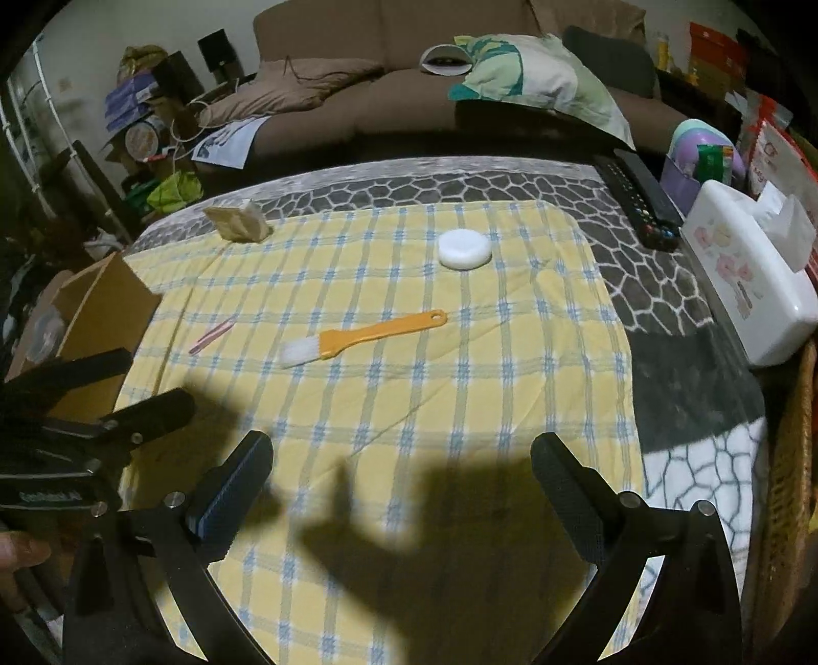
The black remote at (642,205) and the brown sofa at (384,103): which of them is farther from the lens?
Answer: The brown sofa
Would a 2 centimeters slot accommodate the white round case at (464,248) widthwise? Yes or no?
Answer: No
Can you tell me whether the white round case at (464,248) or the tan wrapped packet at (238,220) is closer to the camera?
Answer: The white round case
